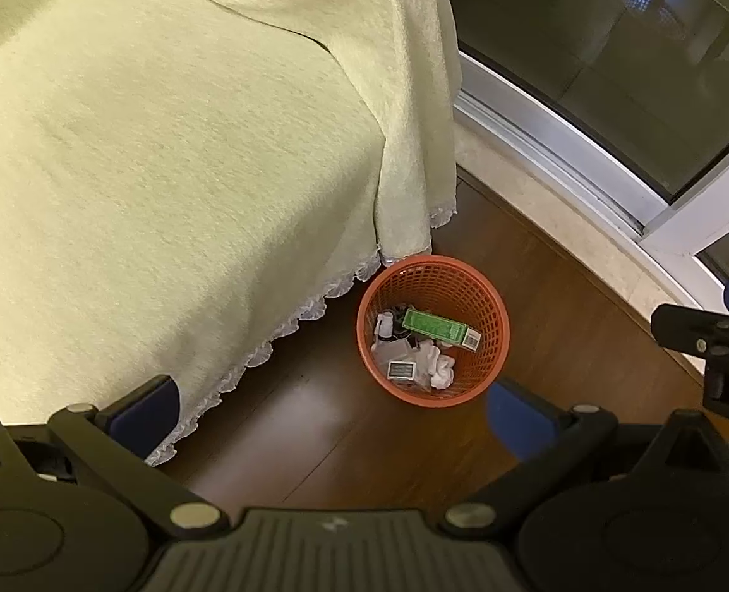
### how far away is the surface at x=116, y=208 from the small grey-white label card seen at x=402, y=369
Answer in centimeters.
42.3 cm

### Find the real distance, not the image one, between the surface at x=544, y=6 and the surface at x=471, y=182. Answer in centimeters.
36.9 cm

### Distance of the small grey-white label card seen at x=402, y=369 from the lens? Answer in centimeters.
65.3 cm

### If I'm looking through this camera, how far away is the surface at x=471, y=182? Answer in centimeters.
85.0 cm

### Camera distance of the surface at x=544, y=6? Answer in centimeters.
69.1 cm

